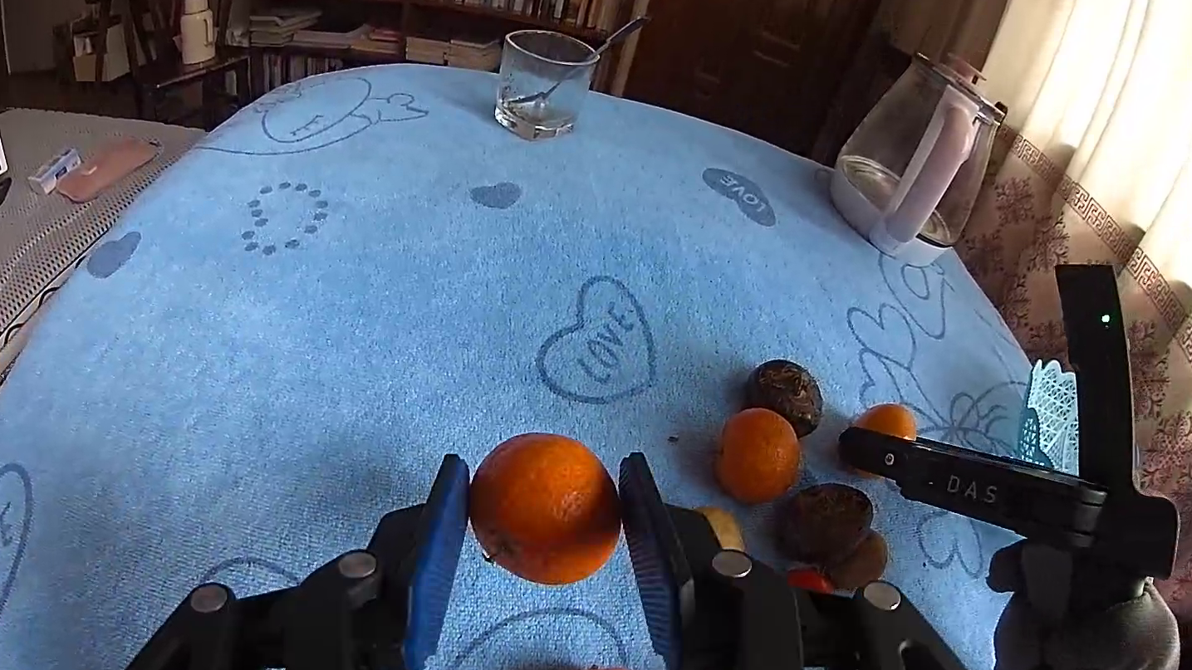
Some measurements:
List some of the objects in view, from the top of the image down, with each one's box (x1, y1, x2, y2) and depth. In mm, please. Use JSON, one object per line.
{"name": "clear drinking glass", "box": [494, 30, 599, 139], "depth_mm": 356}
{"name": "glass electric kettle", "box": [831, 54, 1005, 265], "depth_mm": 335}
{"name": "red tomato", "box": [787, 567, 836, 594], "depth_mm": 161}

